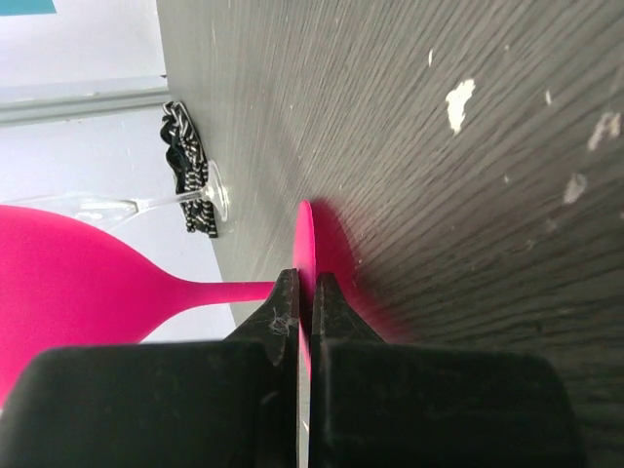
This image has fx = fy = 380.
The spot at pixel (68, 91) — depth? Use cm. 69.8 cm
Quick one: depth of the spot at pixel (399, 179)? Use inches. 4.0 in
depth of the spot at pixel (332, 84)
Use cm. 12.2 cm
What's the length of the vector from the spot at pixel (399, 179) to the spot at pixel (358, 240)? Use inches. 1.4 in
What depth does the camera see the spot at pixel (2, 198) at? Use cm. 65.3 cm
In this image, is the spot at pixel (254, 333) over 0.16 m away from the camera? no
